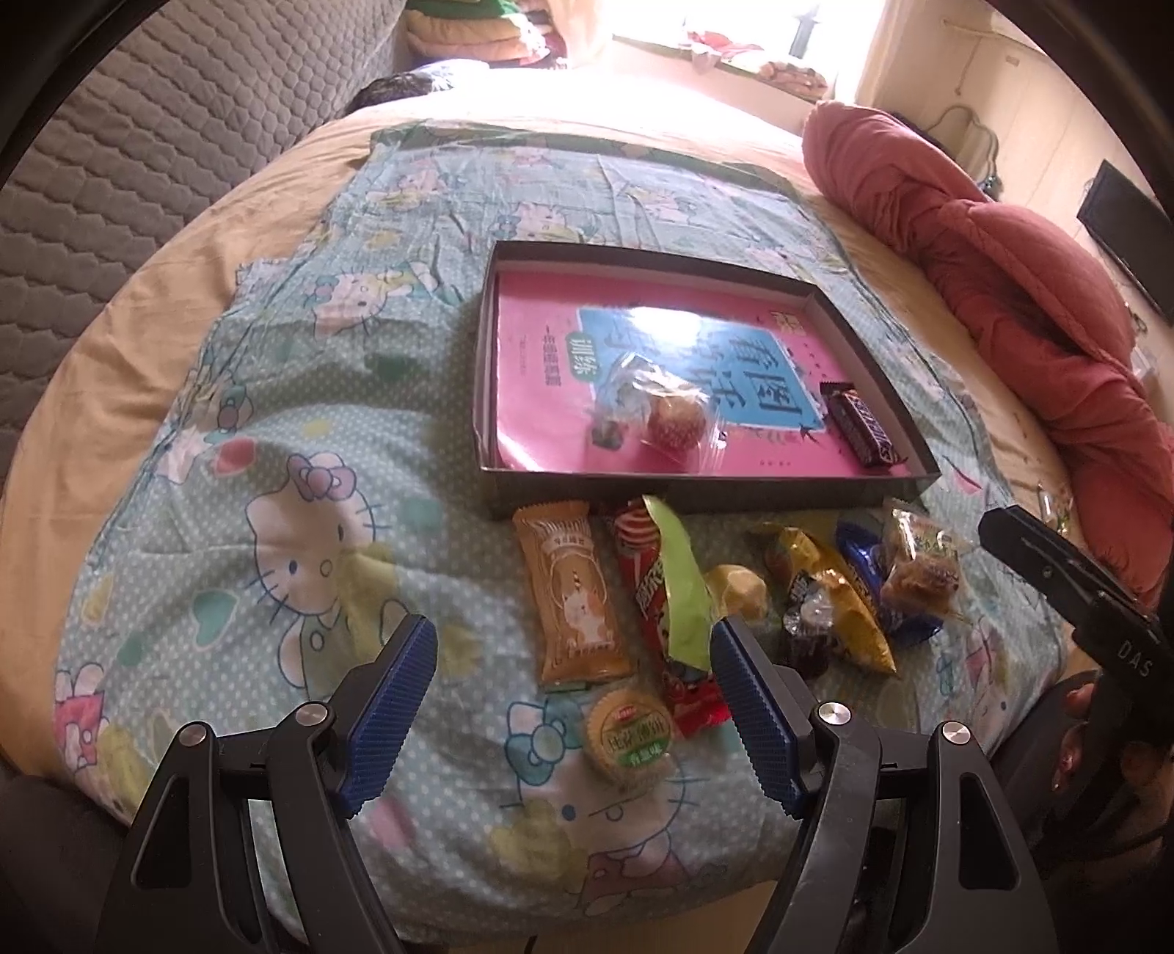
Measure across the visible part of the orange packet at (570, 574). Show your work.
True size: about 7.9 cm
Opposite edges: (558, 503), (589, 684)
Size in the image = sqrt((589 - 558)^2 + (684 - 503)^2) = 184 px
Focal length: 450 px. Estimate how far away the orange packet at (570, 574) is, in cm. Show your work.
Distance = focal length * true size / size in the image = 450 * 7.9 / 184 = 19.3 cm
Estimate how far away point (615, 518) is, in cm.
20.1
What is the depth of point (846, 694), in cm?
18.6
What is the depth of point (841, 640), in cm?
19.0
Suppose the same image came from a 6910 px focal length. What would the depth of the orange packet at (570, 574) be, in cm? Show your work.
Distance = focal length * true size / size in the image = 6910 * 7.9 / 184 = 296.7 cm
